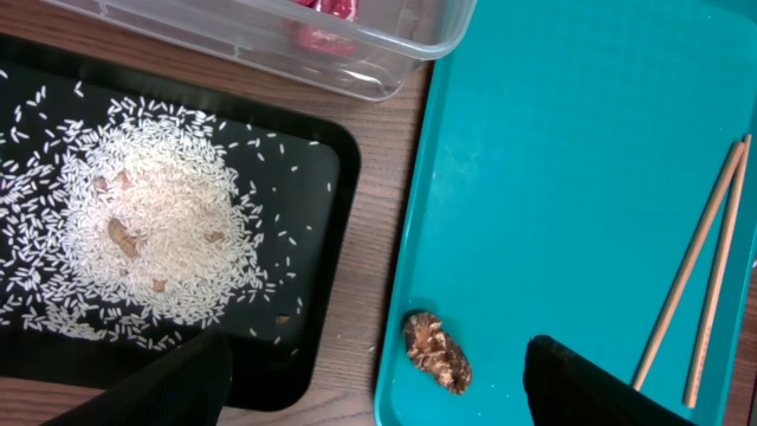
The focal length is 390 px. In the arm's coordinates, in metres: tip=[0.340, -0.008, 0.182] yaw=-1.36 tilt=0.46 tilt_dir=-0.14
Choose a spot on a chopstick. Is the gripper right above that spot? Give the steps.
Chopstick: at (735, 197)
Spot straight below the gripper: (335, 255)
Offset right in the picture ≈ 0.342 m
Offset up in the picture ≈ 0.046 m
Picture right, in the arm's axes = (cos(yaw), sin(yaw)) = (cos(-1.36), sin(-1.36)) = (0.209, -0.978)
Picture up, in the arm's axes = (-sin(yaw), cos(yaw)) = (0.978, 0.209)
Move = offset right × picture right + offset up × picture up = 0.342 × (0.209, -0.978) + 0.046 × (0.978, 0.209) = (0.116, -0.325) m
Target = tip + move = (0.340, -0.008) + (0.116, -0.325) = (0.456, -0.333) m
Distance to move = √(0.116² + (-0.325)²) = 0.345 m
Lined up (within 0.02 m)? 0.345 ≥ 0.02, so no
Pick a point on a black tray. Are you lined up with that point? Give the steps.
Black tray: at (45, 356)
Spot straight below the gripper: (335, 255)
Offset right in the picture ≈ -0.185 m
Offset up in the picture ≈ -0.064 m
Picture right, in the arm's axes = (cos(yaw), sin(yaw)) = (cos(-1.36), sin(-1.36)) = (0.209, -0.978)
Picture up, in the arm's axes = (-sin(yaw), cos(yaw)) = (0.978, 0.209)
Move = offset right × picture right + offset up × picture up = -0.185 × (0.209, -0.978) + (-0.064) × (0.978, 0.209) = (-0.101, 0.168) m
Target = tip + move = (0.340, -0.008) + (-0.101, 0.168) = (0.239, 0.160) m
Distance to move = √((-0.101)² + 0.168²) = 0.196 m
Lined up (within 0.02 m)? 0.196 ≥ 0.02, so no
